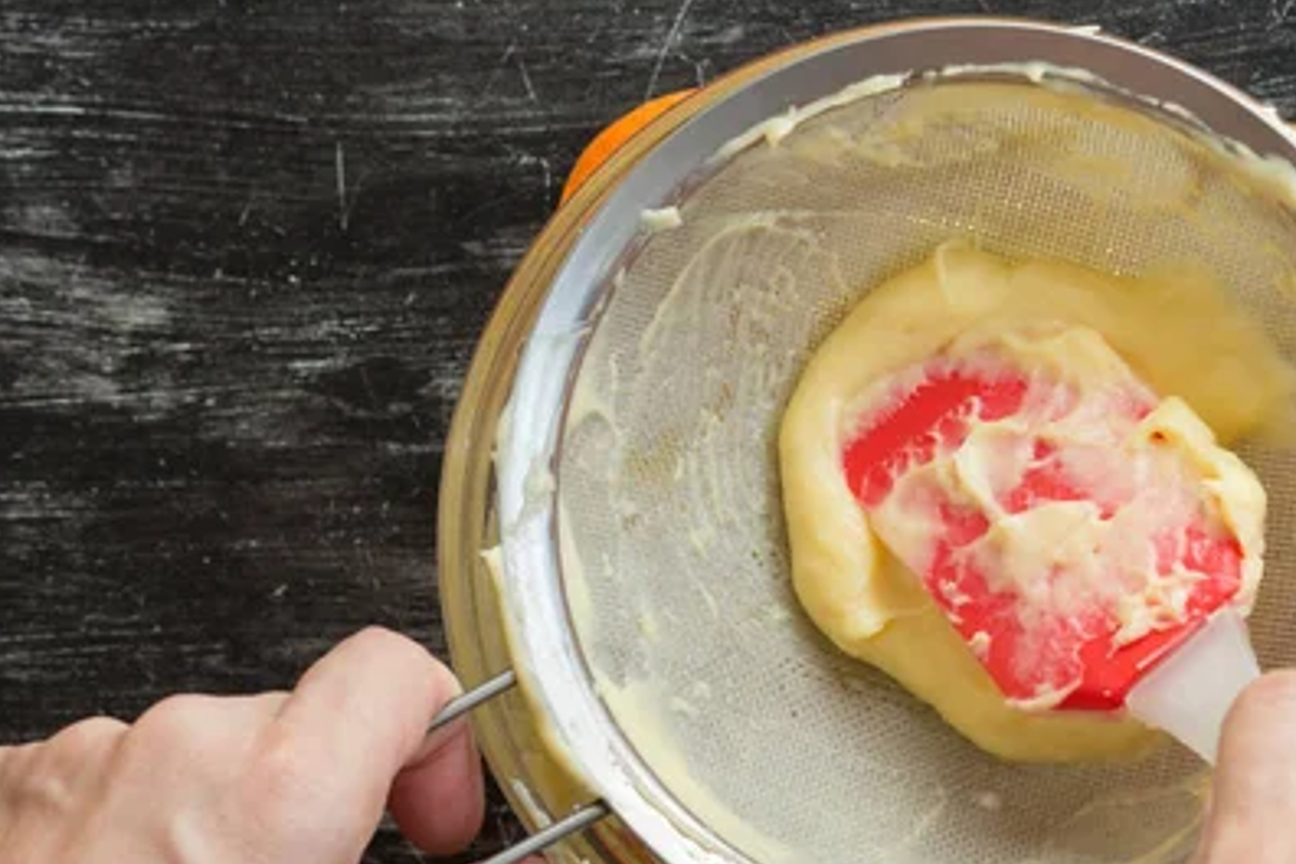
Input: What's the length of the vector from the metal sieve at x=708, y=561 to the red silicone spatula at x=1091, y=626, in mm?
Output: 84
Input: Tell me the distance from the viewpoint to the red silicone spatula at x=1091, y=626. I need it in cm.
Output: 53.0
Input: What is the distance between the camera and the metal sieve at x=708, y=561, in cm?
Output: 55.9
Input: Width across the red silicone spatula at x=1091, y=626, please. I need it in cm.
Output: 5.5
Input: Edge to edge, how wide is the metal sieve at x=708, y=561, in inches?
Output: 8.0
